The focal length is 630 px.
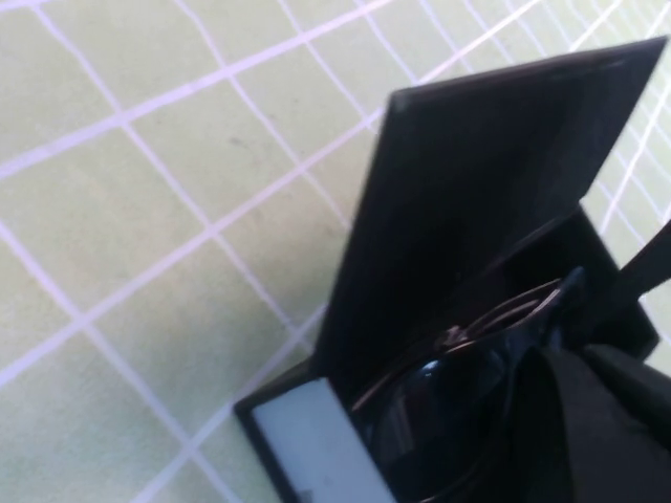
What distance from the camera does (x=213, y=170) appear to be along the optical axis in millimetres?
190

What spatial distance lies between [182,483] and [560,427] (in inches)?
3.77

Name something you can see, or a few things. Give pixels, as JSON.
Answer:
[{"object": "dark glasses", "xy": [452, 384]}]

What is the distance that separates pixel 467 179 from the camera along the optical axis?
147 mm

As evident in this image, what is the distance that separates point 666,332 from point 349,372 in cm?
26.5

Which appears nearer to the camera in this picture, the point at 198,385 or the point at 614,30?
the point at 198,385

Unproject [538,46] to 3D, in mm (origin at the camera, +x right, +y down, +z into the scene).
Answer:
(121, -126, 376)

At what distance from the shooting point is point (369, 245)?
5.01 inches

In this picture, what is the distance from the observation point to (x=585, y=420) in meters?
0.085

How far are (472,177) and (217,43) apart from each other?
0.109m

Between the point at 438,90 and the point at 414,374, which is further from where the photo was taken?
the point at 414,374

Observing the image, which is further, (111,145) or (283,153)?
(283,153)

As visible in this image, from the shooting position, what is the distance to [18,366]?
13.6 centimetres

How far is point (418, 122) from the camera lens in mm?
113

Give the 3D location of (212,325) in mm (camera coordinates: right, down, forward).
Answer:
(-32, 17, 169)

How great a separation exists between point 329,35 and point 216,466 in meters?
0.173

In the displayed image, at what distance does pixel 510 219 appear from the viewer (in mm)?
193

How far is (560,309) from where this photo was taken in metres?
0.174
